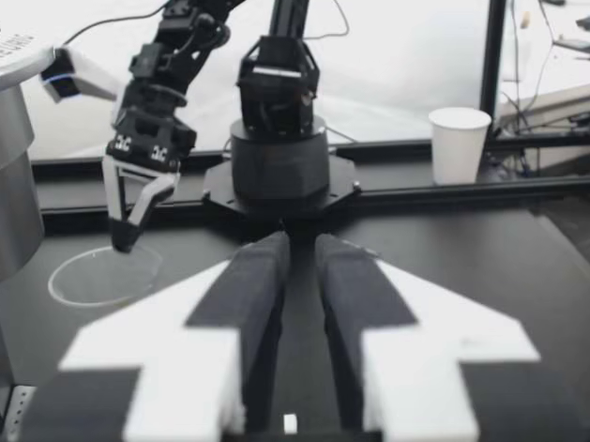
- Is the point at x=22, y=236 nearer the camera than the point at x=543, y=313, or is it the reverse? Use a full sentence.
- Between the point at x=543, y=313 and the point at x=22, y=236, the nearer to the camera turns out to be the point at x=22, y=236.
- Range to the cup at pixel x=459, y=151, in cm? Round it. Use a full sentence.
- The camera's distance to the cup at pixel x=459, y=151 comes out to 73 cm.
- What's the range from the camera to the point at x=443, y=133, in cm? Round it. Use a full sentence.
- The point at x=443, y=133 has a depth from the camera of 73 cm.
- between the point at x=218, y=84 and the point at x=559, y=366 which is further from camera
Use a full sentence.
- Of the two, the point at x=218, y=84 and the point at x=559, y=366, the farther is the point at x=218, y=84.
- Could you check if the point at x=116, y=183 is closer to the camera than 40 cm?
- No
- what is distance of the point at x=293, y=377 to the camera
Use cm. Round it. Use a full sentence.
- From where the picture was taken, the point at x=293, y=377 is about 47 cm away.
